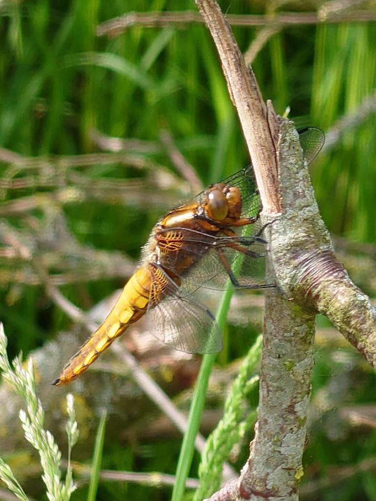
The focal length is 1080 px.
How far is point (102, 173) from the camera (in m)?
0.33
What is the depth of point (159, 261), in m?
0.21
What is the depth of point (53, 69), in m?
0.33
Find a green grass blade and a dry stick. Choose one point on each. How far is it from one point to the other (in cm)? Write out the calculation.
Green grass blade: pixel (97, 458), depth ≈ 16.0 cm
Dry stick: pixel (132, 370), depth ≈ 24.7 cm
Gap across the image ≈ 0.4 cm
Depth gap = 24.7 - 16.0 = 8.7 cm
Straight-line distance = sqrt(gap across the image^2 + depth gap^2) = sqrt(0.4^2 + 8.7^2) = 8.7 cm
